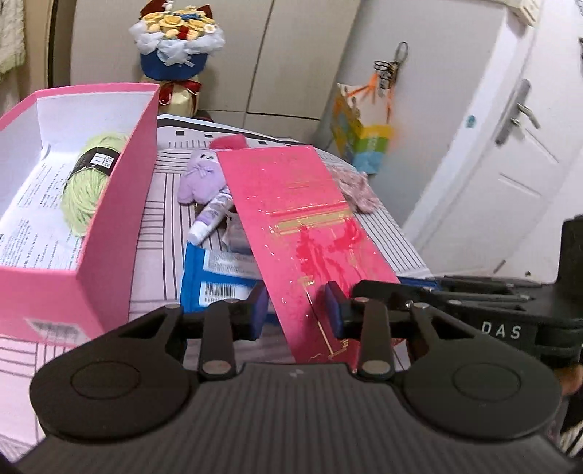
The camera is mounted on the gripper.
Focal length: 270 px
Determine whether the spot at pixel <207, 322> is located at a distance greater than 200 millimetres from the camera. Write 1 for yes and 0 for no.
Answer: 0
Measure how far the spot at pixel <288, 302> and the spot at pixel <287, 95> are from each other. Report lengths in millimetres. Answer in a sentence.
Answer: The direct distance between the spot at pixel <288, 302> and the spot at pixel <287, 95> works out to 1036 millimetres.
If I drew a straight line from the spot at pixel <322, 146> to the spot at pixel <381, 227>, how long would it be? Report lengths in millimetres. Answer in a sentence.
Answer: In the real scene, the spot at pixel <322, 146> and the spot at pixel <381, 227> are separated by 883 millimetres, point to point.
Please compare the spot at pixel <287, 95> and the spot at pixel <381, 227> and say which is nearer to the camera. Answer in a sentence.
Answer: For the spot at pixel <287, 95> versus the spot at pixel <381, 227>, closer to the camera is the spot at pixel <381, 227>.
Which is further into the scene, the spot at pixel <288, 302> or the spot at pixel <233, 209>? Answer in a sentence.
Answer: In terms of distance to the camera, between the spot at pixel <288, 302> and the spot at pixel <233, 209> the larger belongs to the spot at pixel <233, 209>.
